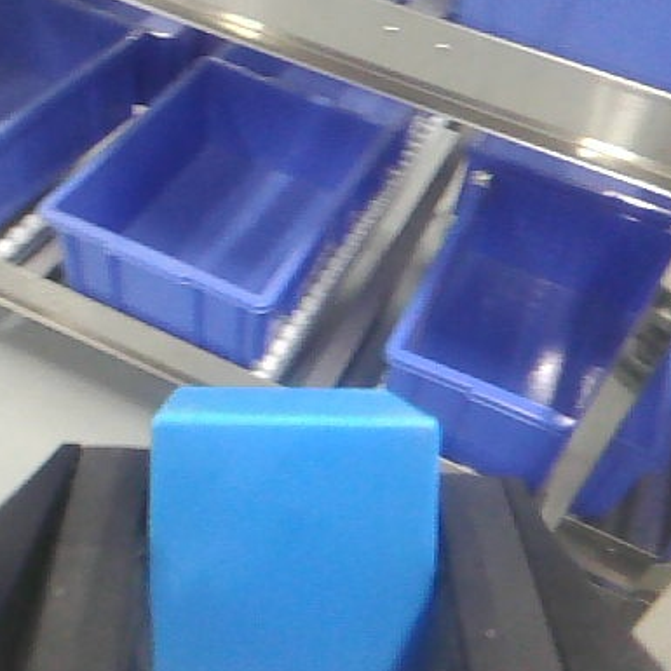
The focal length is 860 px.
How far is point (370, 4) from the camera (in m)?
0.839
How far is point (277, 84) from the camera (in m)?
1.366
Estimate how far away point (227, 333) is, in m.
1.146
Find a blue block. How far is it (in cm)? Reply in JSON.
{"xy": [295, 516], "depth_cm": 10.4}
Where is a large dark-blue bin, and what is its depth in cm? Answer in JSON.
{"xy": [197, 227], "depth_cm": 136.1}
